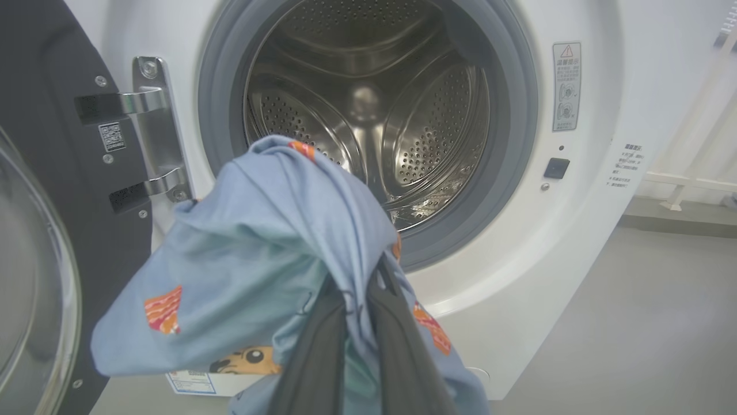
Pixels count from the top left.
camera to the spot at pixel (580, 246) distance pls The camera is 0.337 metres from the spot at pixel (580, 246).
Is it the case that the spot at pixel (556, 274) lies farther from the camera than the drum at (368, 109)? No.
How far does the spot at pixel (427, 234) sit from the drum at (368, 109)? Around 0.334 metres.
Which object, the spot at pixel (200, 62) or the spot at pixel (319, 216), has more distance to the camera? The spot at pixel (200, 62) is further.
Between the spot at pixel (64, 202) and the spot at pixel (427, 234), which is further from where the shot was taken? I'd go with the spot at pixel (427, 234).
